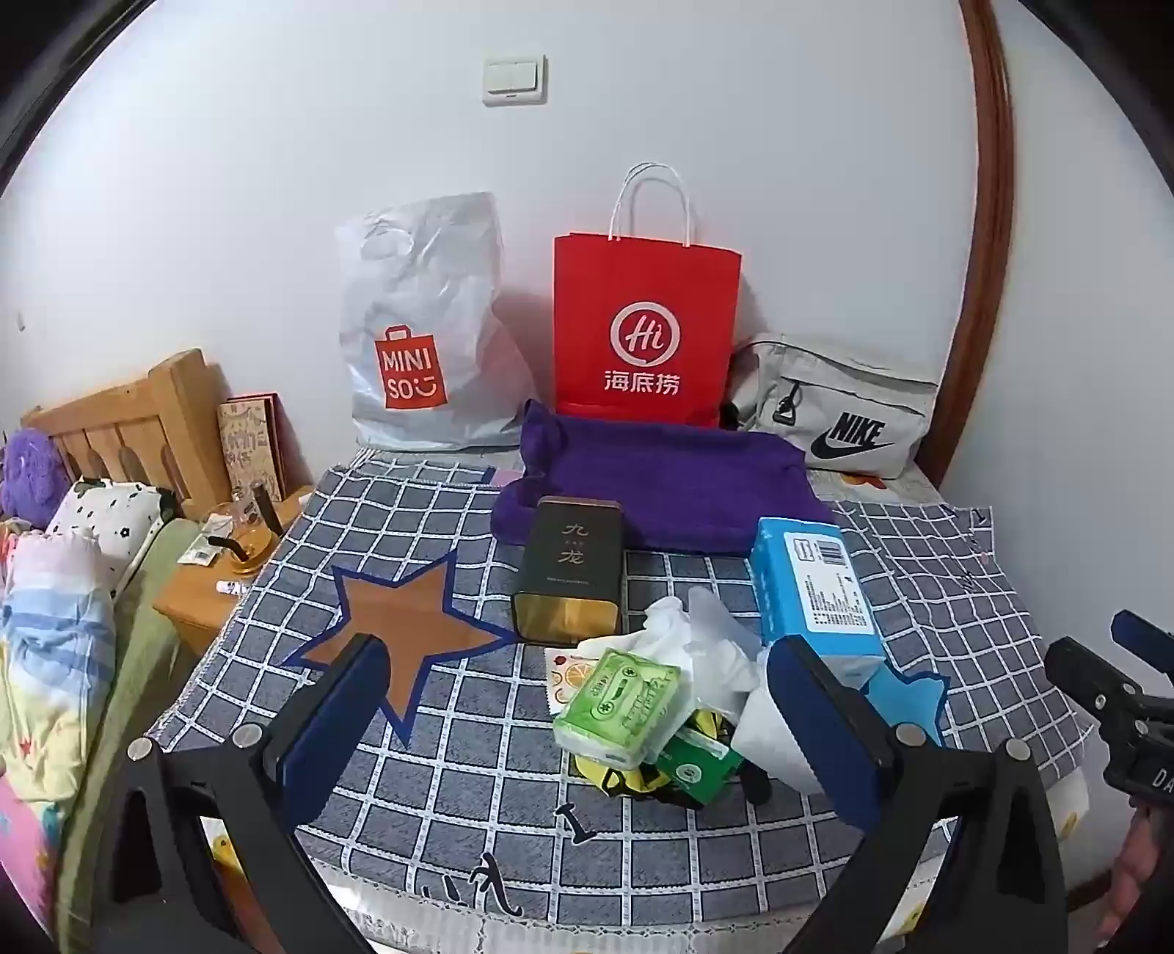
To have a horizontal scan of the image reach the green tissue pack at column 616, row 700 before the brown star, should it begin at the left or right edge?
Right
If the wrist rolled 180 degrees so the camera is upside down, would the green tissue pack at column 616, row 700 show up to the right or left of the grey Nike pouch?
Right
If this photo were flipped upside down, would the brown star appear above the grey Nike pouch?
Yes
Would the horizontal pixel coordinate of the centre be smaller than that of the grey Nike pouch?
Yes
